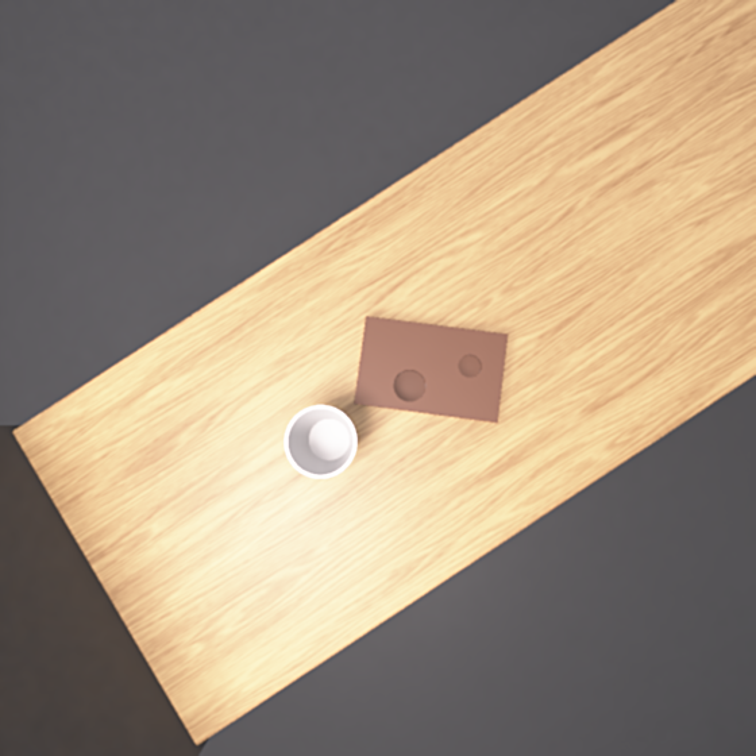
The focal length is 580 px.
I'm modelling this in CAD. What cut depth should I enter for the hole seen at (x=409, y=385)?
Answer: about 0.6 inches
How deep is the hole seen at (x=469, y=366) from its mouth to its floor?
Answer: about 0.4 inches
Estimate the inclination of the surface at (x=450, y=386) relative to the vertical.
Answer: about 90 deg
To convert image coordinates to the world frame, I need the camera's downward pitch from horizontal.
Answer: about 85 deg
